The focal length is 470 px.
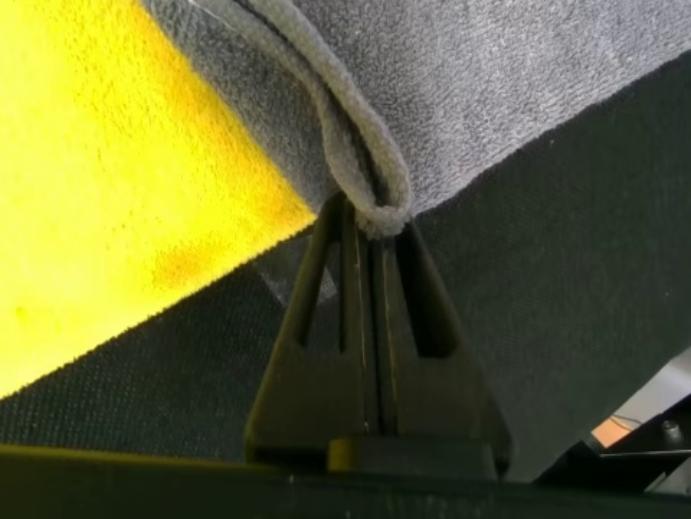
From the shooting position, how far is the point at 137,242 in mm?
112

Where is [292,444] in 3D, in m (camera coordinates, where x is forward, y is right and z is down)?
(0.071, -0.008, 0.028)

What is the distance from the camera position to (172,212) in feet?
0.374

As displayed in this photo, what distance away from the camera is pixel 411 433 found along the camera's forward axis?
2.80 inches

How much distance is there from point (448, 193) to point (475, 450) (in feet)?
0.312

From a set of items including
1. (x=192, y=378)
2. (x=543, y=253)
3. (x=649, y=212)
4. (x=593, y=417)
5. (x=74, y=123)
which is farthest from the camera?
(x=593, y=417)

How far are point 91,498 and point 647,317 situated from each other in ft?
0.844

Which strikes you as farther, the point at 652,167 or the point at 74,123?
the point at 652,167

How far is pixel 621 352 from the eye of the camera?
0.236 m

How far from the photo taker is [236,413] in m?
0.143

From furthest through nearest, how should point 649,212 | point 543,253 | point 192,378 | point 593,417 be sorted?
point 593,417 → point 649,212 → point 543,253 → point 192,378

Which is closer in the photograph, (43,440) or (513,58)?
(43,440)

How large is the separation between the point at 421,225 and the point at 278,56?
0.238ft

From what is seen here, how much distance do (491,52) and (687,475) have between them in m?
0.341

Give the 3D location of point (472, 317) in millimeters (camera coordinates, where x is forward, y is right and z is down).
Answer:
(181, 48, 22)

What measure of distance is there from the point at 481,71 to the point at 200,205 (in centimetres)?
9.2

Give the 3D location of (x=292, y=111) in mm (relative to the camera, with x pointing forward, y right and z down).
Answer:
(117, -13, -37)

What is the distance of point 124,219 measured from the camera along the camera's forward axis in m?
0.109

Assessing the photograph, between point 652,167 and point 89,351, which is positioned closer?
point 89,351

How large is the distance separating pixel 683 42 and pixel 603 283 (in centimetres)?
9.8

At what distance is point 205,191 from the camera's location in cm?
11.7

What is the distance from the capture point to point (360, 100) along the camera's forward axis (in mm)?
113

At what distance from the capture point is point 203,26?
103mm
